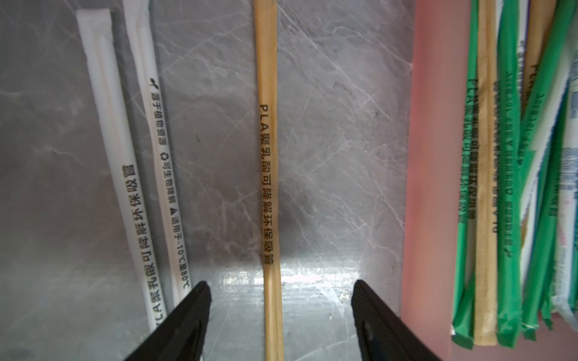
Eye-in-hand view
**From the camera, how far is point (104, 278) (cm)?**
11.5 cm

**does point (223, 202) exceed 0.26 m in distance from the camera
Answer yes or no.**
No

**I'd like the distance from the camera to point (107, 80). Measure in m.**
0.106 m

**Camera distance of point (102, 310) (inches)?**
4.6 in

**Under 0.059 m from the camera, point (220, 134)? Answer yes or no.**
No

